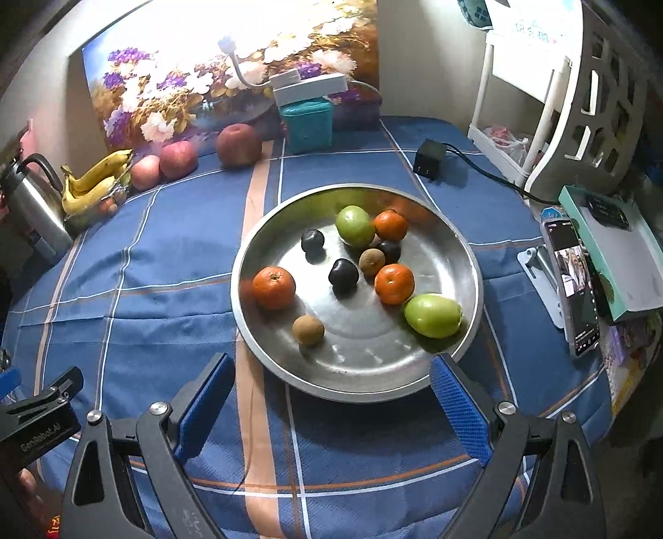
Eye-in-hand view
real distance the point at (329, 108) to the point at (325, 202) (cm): 18.7
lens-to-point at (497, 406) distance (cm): 6.5
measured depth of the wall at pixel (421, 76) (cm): 39.9
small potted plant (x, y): Not in frame
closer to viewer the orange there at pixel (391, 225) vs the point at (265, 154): orange there at pixel (391, 225)
